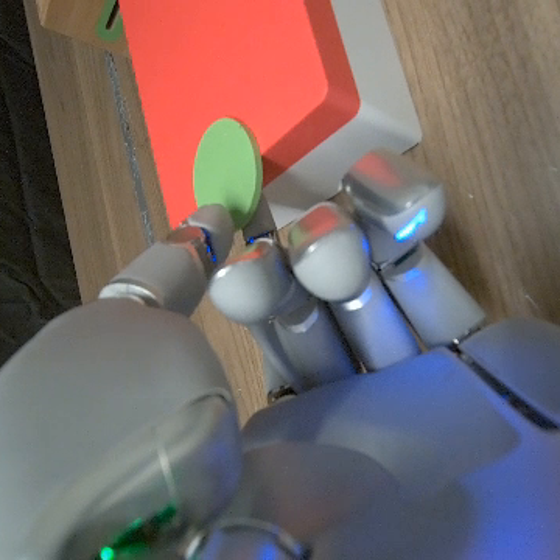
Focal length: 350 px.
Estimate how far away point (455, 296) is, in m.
0.090
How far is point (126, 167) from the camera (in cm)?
42.0
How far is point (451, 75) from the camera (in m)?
0.174
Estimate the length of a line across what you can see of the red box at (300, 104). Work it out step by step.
True size ≈ 15.3 cm
Opposite edges: (143, 113), (410, 98)
Size in the image = sqrt((410 - 143)^2 + (113 - 98)^2) = 267 px
